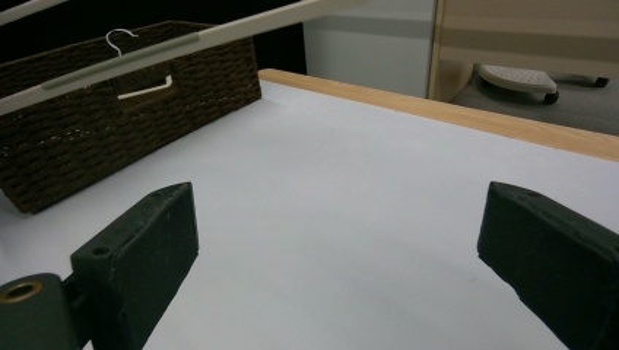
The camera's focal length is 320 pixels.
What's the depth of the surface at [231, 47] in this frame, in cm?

About 49 cm.

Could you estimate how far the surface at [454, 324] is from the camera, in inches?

Close to 9 in.

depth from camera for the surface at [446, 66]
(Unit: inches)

Depth: 59 in.

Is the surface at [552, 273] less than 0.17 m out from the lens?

yep

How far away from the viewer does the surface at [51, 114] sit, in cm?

35 cm, roughly.

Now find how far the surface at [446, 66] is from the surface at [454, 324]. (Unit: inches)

Just about 60 in.

